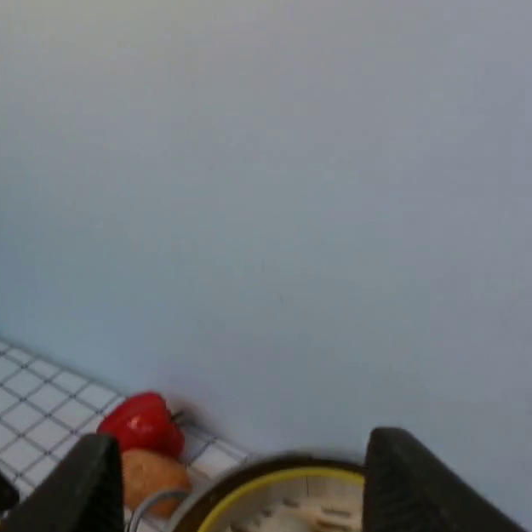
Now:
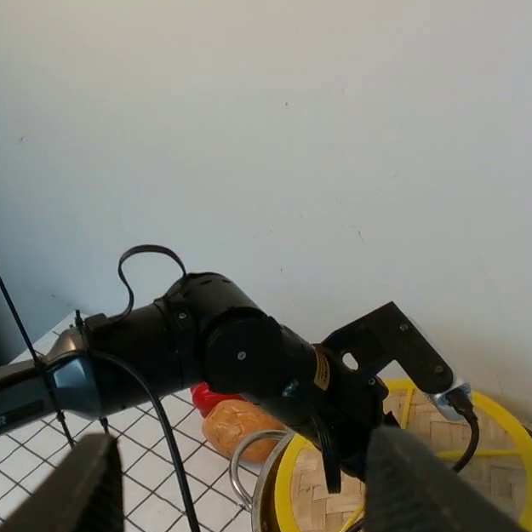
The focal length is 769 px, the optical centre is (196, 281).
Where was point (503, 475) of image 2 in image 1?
out of view
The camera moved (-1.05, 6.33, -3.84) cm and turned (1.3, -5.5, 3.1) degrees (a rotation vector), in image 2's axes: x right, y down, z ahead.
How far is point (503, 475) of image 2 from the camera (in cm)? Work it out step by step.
In image 1: out of view, so can't triangulate
Depth by eye ~ 56.6 cm
